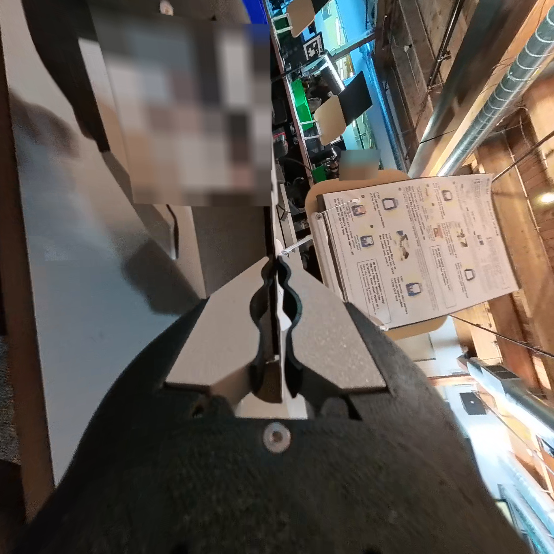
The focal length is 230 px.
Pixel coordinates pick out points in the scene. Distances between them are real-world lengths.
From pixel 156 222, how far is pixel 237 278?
0.066 meters

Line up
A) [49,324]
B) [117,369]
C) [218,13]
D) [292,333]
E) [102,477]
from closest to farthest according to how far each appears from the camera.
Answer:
[102,477], [292,333], [218,13], [49,324], [117,369]

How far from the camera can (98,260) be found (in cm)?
18.5

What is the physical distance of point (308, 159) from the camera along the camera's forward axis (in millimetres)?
2010

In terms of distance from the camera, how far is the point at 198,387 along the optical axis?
6.3cm

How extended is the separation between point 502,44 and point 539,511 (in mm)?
7210

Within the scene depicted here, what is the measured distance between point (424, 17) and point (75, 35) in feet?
24.789

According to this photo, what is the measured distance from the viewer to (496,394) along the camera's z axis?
13.574 ft

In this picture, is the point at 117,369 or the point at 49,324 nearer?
the point at 49,324

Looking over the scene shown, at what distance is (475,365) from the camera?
4.804 meters

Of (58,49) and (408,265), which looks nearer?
(58,49)

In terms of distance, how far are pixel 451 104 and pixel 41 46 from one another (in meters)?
4.556

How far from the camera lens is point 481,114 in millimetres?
2756

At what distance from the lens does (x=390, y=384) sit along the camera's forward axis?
64 millimetres

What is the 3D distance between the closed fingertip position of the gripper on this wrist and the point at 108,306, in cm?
14.2

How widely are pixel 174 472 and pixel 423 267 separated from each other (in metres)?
0.528

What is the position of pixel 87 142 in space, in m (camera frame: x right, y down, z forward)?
(-0.163, -0.115, 0.200)

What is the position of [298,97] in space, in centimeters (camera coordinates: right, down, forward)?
(20.2, -171.0, 221.6)

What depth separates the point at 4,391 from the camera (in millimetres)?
567

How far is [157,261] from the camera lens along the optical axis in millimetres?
240

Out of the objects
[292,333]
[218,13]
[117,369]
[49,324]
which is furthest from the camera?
[117,369]

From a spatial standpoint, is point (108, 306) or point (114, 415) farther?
point (108, 306)

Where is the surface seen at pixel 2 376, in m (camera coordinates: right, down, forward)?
(-0.178, 0.065, 0.151)

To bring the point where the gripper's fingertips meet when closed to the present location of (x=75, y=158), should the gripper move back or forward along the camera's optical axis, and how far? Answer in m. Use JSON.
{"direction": "forward", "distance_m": 0.035}

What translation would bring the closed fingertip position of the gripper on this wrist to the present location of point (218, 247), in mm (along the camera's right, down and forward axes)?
(-43, -7, 17)

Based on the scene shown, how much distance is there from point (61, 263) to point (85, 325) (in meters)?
0.046

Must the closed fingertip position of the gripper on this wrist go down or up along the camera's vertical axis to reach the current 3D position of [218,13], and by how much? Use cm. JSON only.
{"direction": "up", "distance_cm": 12.6}
